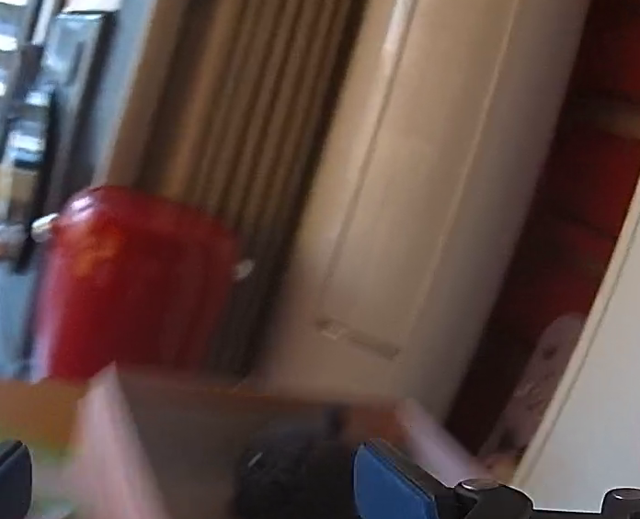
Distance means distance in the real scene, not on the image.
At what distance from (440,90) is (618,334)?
40.3 centimetres

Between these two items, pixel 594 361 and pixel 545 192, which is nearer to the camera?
pixel 594 361

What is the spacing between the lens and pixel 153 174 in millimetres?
1076

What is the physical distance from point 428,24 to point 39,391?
75.2 cm

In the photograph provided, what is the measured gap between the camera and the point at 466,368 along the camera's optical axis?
1133 millimetres

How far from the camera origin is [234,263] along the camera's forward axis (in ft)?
3.138

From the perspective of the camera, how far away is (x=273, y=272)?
3.702 ft

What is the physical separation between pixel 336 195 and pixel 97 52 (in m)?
0.637

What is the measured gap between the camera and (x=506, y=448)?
1158mm

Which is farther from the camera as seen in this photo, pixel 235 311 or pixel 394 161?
pixel 235 311

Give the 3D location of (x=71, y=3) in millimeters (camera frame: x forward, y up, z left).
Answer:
(1932, 800, 736)

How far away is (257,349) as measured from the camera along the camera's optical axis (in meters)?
1.153

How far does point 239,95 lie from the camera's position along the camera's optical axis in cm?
106.3

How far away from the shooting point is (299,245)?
1106 millimetres

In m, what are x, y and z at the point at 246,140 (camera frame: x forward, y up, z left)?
(1.083, 0.189, 0.113)

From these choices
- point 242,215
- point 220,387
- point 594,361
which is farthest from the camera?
point 242,215

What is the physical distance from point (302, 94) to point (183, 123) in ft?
0.642

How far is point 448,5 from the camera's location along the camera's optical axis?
91.8cm

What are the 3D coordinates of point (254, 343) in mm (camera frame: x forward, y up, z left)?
(1155, -140, 109)

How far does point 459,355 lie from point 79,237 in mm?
605

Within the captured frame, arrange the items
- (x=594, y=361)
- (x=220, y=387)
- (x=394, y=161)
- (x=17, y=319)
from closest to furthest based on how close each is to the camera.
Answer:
1. (x=220, y=387)
2. (x=594, y=361)
3. (x=394, y=161)
4. (x=17, y=319)

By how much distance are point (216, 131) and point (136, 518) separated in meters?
0.876

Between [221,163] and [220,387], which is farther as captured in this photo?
[221,163]
